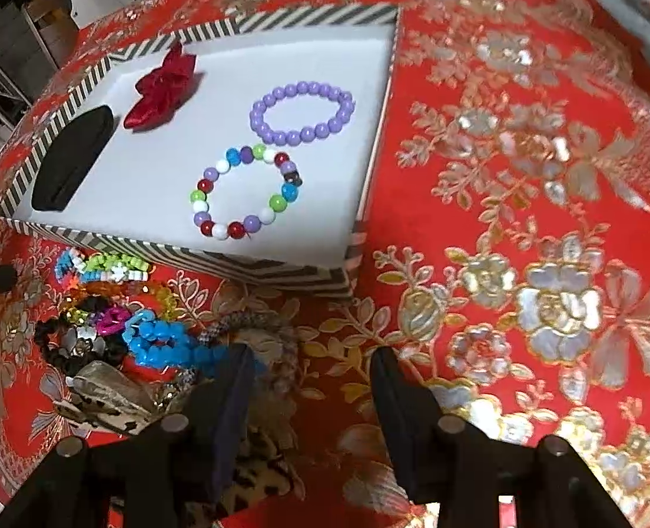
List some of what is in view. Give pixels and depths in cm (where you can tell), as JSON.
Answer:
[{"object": "striped-rim white tray", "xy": [265, 266], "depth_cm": 15.0}, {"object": "red floral cloth", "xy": [530, 213], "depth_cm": 17.0}, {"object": "purple bead bracelet", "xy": [304, 113]}, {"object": "multicolour bead bracelet", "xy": [245, 192]}, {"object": "black cloth pouch", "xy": [71, 157], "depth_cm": 24.8}, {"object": "leopard scrunchie", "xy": [112, 401], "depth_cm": 15.1}]

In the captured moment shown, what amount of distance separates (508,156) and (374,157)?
3.67 inches

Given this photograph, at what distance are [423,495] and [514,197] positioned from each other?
6.38 inches

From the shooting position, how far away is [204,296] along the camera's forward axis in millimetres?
189

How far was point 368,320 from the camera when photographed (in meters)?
0.17

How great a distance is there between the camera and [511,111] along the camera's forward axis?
0.20m

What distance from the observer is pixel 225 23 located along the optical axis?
266 millimetres

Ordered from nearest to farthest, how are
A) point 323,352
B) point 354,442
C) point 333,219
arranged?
point 354,442, point 323,352, point 333,219

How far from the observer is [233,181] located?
0.22 metres

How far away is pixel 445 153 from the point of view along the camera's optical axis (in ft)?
0.65

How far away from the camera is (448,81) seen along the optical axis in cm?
22.3

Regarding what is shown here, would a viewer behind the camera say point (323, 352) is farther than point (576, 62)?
No

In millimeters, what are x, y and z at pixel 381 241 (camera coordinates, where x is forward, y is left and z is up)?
(181, -28, 11)

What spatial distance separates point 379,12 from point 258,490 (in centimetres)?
30.7

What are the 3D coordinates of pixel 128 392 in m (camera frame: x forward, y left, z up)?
(0.155, 0.099, -0.065)

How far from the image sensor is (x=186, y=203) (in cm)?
21.7

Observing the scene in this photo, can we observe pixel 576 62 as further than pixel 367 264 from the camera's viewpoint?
Yes

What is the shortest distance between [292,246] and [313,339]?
0.05 m
